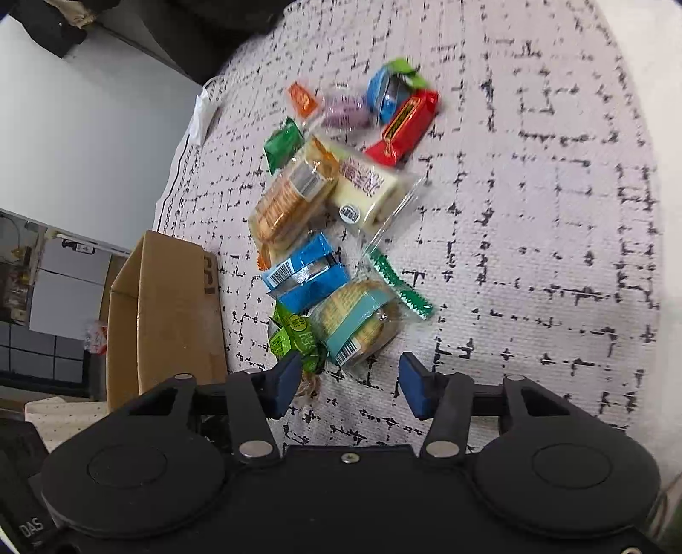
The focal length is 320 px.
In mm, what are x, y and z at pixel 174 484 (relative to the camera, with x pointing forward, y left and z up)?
(41, 31, -36)

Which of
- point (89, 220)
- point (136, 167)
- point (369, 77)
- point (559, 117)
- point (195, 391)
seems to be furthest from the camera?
point (136, 167)

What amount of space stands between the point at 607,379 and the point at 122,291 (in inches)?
20.08

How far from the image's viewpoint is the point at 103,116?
0.952m

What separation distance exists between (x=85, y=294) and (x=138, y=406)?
2748mm

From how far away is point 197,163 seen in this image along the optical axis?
460 millimetres

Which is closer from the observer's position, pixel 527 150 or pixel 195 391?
pixel 195 391

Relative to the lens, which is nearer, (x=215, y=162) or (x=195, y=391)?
(x=195, y=391)

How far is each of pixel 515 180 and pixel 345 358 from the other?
0.150m

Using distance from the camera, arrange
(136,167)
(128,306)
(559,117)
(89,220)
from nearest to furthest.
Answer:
1. (559,117)
2. (128,306)
3. (89,220)
4. (136,167)

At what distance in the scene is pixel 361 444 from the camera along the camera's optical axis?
0.639ft

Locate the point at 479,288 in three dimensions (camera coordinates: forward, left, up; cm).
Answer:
(17.1, -7.4, -0.4)

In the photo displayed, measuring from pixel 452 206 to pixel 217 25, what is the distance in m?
0.543

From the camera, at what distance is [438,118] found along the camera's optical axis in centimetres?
20.3

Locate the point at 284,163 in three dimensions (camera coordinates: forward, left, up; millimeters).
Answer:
(290, 64, 113)

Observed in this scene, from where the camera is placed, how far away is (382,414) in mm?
191

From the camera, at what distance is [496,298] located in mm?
166

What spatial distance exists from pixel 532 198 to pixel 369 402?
16.3 centimetres

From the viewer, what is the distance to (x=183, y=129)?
4.262 feet

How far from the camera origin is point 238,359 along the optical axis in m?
0.293

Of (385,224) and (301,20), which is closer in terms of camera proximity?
(385,224)

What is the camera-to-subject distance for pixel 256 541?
0.034 m

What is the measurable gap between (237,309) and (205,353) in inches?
2.23
